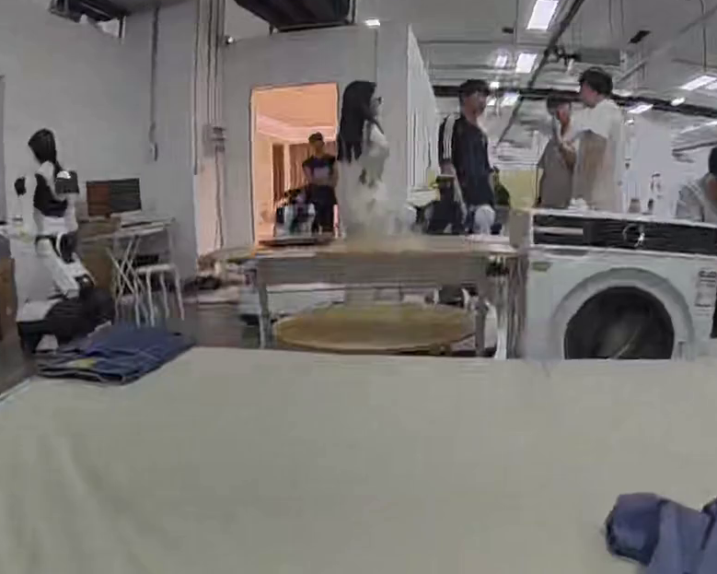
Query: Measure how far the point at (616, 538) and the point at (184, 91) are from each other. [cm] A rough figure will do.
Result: Straight line: 645 cm.
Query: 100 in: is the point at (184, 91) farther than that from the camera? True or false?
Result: true
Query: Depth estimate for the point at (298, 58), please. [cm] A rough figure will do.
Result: Estimated at 631 cm.
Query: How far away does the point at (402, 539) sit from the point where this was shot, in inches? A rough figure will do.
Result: Roughly 17 in.
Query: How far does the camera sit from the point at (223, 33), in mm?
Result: Roughly 6258 mm from the viewpoint.
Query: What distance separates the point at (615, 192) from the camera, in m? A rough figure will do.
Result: 2.81 m, roughly.
